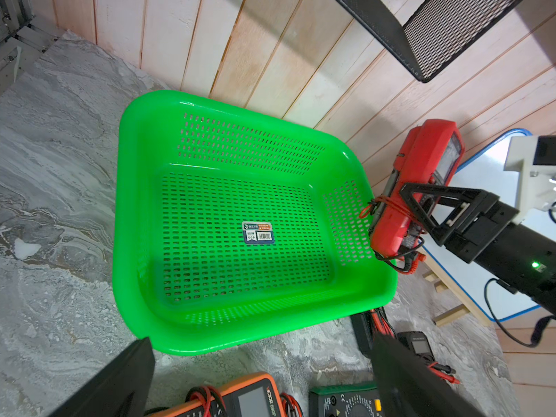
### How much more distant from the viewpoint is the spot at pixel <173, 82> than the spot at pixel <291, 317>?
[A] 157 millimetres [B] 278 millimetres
A

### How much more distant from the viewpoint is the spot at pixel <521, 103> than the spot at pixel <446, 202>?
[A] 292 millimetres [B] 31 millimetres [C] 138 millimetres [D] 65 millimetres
C

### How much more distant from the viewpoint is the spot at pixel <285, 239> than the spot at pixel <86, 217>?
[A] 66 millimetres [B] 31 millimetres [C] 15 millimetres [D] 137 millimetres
D

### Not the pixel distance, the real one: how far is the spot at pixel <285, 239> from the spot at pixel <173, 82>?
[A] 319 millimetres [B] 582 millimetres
A

